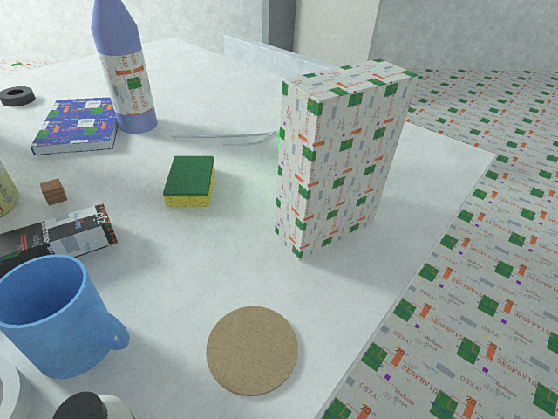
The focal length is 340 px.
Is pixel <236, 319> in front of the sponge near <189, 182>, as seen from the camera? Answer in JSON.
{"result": true}
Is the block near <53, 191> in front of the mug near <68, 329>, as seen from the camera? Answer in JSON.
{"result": false}
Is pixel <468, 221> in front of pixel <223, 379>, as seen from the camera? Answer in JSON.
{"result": false}
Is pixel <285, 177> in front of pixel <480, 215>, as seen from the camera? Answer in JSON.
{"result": true}
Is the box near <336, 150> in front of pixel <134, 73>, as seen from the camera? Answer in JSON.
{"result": true}
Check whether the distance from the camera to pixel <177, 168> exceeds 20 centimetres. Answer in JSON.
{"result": true}
